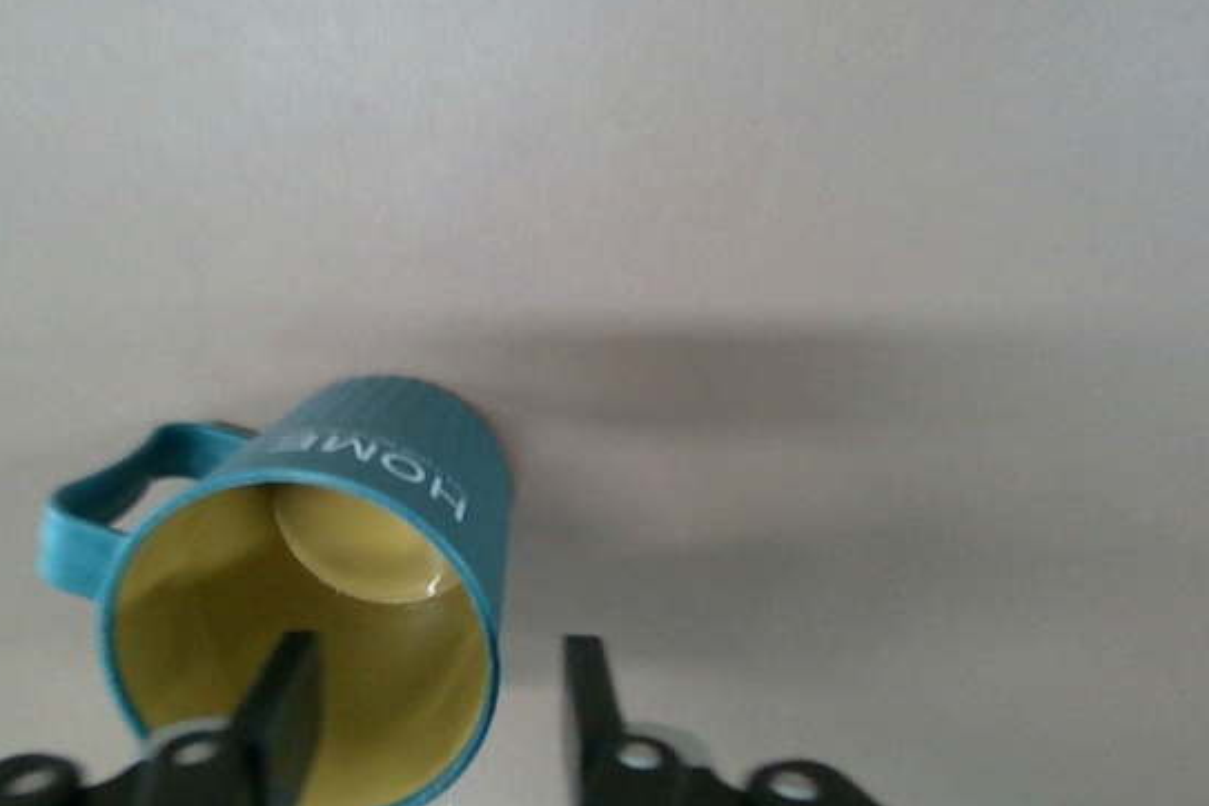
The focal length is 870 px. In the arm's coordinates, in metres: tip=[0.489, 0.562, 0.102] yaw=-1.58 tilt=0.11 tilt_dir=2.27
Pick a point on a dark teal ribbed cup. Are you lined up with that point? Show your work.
Dark teal ribbed cup: at (368, 553)
Going straight down, the gripper lands at: (493, 495)
Error right in the picture: about -0.037 m
Error up in the picture: about -0.015 m
Picture right, in the arm's axes = (cos(yaw), sin(yaw)) = (cos(-1.58), sin(-1.58)) = (-0.009, -1.000)
Picture up, in the arm's axes = (-sin(yaw), cos(yaw)) = (1.000, -0.009)
Move = error right * picture right + error up * picture up = -0.037 * (-0.009, -1.000) + (-0.015) * (1.000, -0.009) = (-0.015, 0.037) m
New position = tip + move = (0.489, 0.562) + (-0.015, 0.037) = (0.474, 0.599) m
Length of the move = sqrt((-0.015)^2 + 0.037^2) = 0.040 m
Lined up (within 0.02 m)? 0.040 >= 0.02, so no
